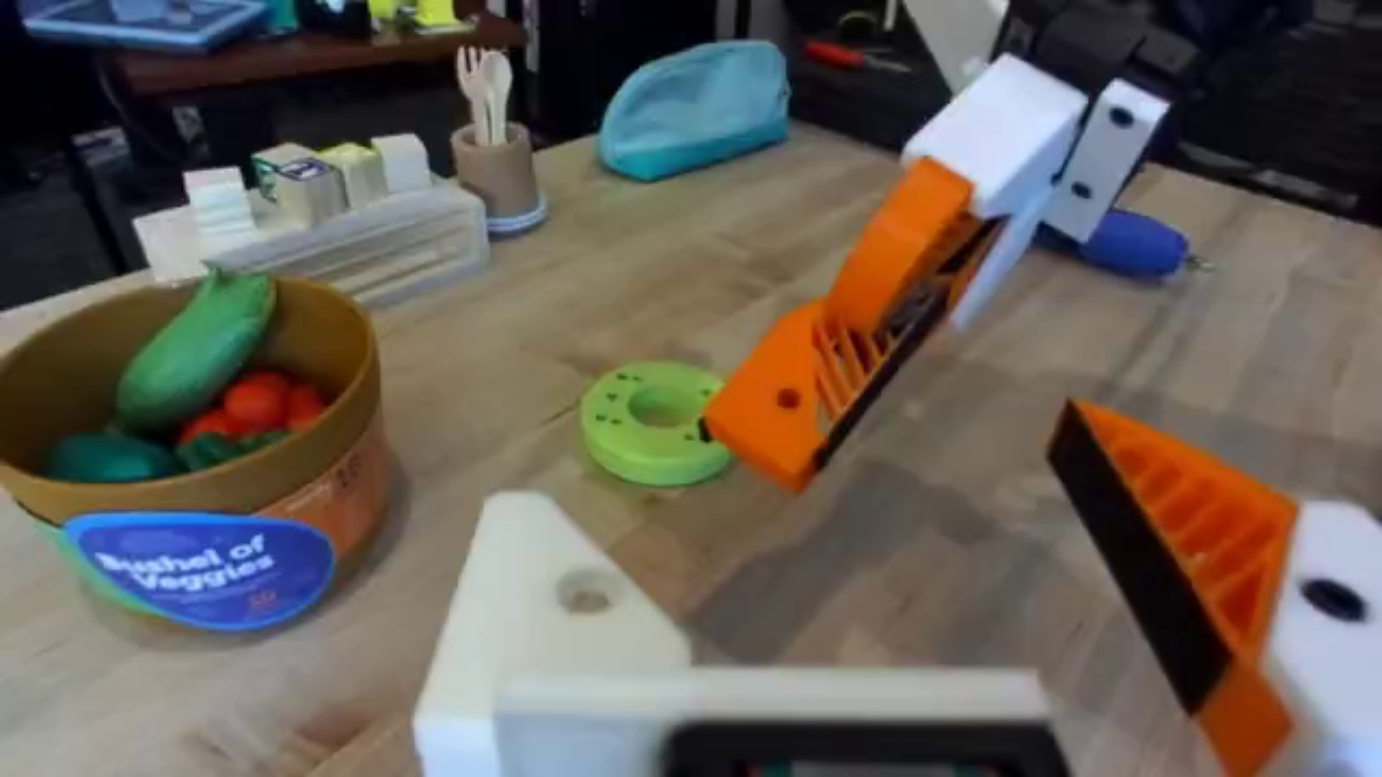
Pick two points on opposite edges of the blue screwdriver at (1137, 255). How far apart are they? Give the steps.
Real size ~ 4.7 cm
Opposite edges: (1131, 277), (1150, 218)
Size in the image = sqrt((1150 - 1131)**2 + (277 - 218)**2) = 62 px
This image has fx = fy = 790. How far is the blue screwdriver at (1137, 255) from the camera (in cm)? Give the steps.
Distance from the camera = focal length * real size / size in the image = 790 * 4.7 / 62 = 59.9 cm
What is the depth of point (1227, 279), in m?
0.64
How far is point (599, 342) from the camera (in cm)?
50.9
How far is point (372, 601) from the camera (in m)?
0.34
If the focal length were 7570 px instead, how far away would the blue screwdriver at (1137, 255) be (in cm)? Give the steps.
Distance from the camera = focal length * real size / size in the image = 7570 * 4.7 / 62 = 573.9 cm
